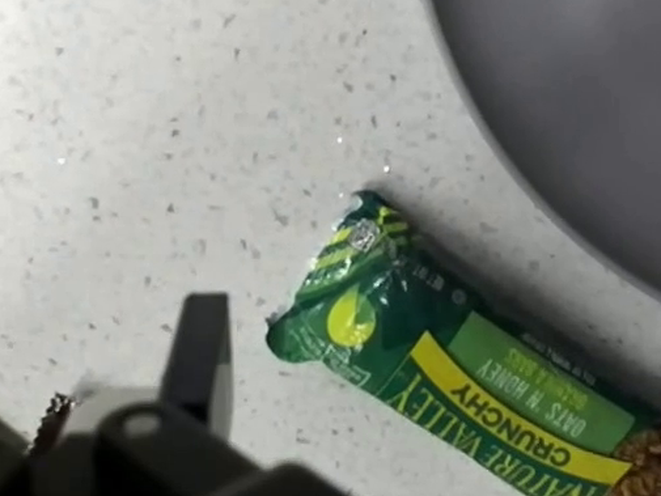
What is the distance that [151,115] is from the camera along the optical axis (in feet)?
0.847

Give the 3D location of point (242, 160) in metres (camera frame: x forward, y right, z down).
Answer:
(0.260, -0.024, -0.024)

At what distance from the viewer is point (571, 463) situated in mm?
254

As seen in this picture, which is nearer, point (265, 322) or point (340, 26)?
point (340, 26)

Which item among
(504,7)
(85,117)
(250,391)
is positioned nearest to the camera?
(504,7)

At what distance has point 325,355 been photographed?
251 millimetres

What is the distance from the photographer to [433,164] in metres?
0.257

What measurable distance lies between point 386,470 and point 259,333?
5.7 centimetres

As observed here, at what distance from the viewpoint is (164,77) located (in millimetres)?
254

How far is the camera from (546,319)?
0.883ft

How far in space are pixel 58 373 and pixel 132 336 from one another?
0.027 meters

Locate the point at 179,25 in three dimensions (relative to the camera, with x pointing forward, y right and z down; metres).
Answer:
(0.250, -0.040, -0.059)

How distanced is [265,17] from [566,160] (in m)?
0.086

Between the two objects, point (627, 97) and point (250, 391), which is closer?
point (627, 97)

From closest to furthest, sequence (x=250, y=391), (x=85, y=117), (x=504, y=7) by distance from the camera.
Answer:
(x=504, y=7) < (x=85, y=117) < (x=250, y=391)

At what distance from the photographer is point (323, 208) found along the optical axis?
0.263 metres

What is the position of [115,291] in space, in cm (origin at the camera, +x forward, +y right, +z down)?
(27.5, -6.2, 1.2)

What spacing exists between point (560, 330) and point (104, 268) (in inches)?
5.14

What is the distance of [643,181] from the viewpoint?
0.249 m

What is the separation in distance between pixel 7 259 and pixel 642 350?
7.16 inches

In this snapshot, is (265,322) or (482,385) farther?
(265,322)

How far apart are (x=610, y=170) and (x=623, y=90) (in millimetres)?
21

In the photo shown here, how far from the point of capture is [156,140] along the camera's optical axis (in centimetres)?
26.0
